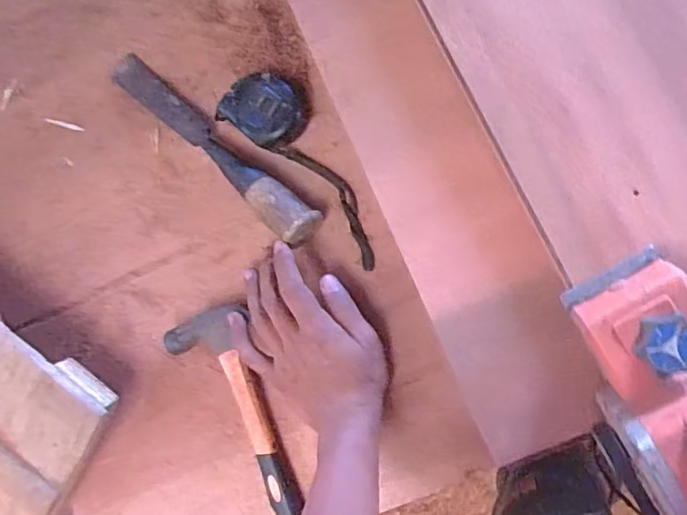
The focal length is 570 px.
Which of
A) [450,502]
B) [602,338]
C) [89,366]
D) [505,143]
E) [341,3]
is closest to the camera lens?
[602,338]

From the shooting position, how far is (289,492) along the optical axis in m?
0.53

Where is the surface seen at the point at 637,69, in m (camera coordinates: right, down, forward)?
(0.209, -0.134, 0.384)

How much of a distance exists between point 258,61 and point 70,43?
194 mm

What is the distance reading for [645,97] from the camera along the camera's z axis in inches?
15.10

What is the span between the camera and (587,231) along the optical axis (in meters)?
0.40

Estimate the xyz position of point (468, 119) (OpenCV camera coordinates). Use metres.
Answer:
(0.097, -0.106, 0.433)

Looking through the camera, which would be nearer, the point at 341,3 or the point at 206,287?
the point at 341,3

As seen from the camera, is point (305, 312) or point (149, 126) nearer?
point (305, 312)

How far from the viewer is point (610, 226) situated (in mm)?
393

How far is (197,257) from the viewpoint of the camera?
0.57m

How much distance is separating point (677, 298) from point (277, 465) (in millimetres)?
365

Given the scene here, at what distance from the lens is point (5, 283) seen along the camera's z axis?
60.2cm

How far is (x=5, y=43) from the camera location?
60.7 centimetres

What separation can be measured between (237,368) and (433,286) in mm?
195

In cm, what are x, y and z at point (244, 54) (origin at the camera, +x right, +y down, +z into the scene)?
(-8.9, -18.8, 54.7)

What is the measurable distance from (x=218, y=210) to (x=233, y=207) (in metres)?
0.02

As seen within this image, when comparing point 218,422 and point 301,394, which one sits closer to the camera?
point 301,394

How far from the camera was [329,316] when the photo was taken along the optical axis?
0.47m

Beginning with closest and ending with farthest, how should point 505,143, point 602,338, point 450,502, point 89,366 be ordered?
point 602,338, point 505,143, point 89,366, point 450,502

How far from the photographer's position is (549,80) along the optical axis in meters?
0.40

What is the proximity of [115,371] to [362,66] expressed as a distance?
1.174 feet

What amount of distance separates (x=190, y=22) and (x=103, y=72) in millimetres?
99
